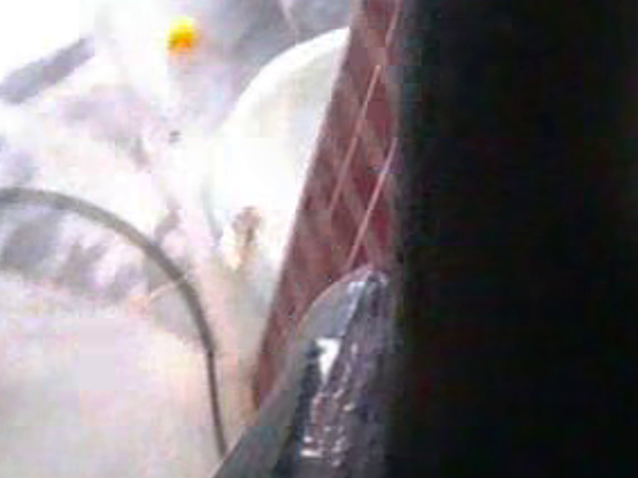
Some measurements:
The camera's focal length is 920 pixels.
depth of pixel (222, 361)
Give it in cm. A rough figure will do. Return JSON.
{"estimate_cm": 88}
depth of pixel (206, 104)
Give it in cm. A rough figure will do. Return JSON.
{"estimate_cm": 111}
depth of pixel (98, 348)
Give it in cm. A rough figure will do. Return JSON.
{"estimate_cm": 87}
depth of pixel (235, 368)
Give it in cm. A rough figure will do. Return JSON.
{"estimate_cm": 88}
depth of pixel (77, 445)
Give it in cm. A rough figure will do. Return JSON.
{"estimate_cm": 81}
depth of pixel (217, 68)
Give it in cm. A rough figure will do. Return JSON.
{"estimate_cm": 116}
